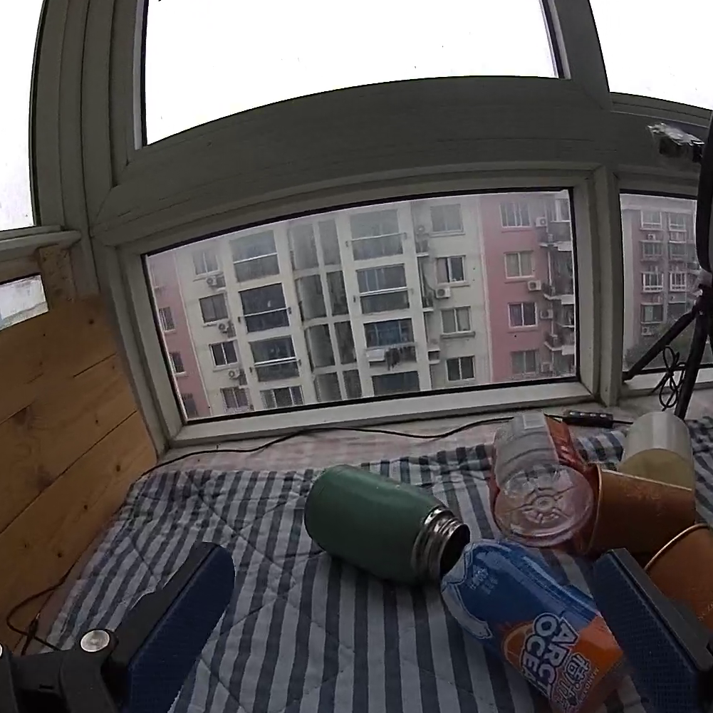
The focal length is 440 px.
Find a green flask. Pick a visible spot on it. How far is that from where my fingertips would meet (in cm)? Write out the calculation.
Where the fingertips would meet: at (413, 532), depth ≈ 13.1 cm
Green flask: at (390, 528), depth ≈ 31.5 cm
Forward = object depth - fingertip depth = 31.5 - 13.1 = 18.4 cm
Right of the fingertips ≈ -1.7 cm
Down from the fingertips ≈ 4.6 cm
Distance = √(forward² + right² + down²) = √(18.4² + (-1.7)² + 4.6²) = 19.0 cm
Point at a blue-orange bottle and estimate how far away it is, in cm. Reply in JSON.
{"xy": [545, 628], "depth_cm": 21.1}
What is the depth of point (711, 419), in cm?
47.7
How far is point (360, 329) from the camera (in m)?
0.63
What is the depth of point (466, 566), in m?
0.27
